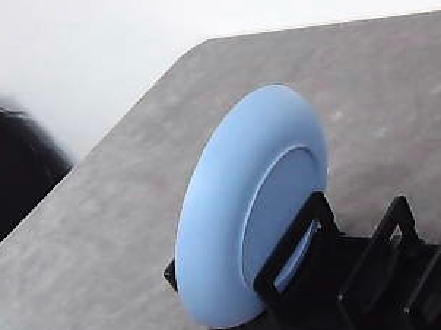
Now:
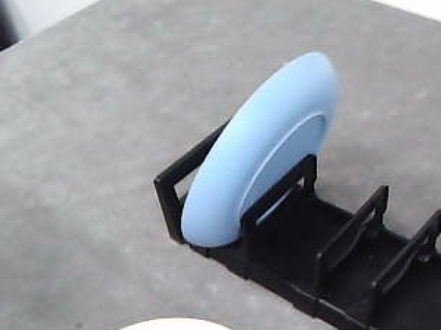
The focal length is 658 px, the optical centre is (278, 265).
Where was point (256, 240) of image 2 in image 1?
[285, 303]
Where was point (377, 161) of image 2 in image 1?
[404, 174]
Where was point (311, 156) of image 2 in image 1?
[317, 195]
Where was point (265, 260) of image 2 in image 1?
[303, 321]
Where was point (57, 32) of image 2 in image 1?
[84, 167]
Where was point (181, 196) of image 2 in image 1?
hidden
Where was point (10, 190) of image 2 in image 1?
out of view
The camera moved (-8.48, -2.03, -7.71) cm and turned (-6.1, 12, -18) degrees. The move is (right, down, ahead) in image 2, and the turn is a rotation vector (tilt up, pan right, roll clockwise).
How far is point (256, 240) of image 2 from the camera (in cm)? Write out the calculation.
Same point in image 1: (285, 303)
Lens distortion: small
With the camera's turn undone = (285, 303) rotated by (6.1, -12, 18) degrees = (146, 212)
Disparity in x = 146 − 256 = -110 px
Pixels from centre = 146 − 278 = -132 px
Depth = (focal length × move right − pixels from centre × move ahead) ÷ disparity = (658 × (-8.48) − (-132) × (-7.71)) ÷ (-110) = (-5579.84 − 1017.72) ÷ (-110) = -6597.56 ÷ (-110) = 60.0 cm
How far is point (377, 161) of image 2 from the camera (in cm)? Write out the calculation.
Same point in image 1: (404, 174)
Lens distortion: small
With the camera's turn undone = (404, 174) rotated by (6.1, -12, 18) degrees = (300, 127)
Disparity in x = 300 − 377 = -77 px
Pixels from centre = 300 − 278 = 22 px
Depth = (focal length × move right − pixels from centre × move ahead) ÷ disparity = (658 × (-8.48) − 22 × (-7.71)) ÷ (-77) = (-5579.84 − (-169.62)) ÷ (-77) = -5410.22 ÷ (-77) = 70.3 cm
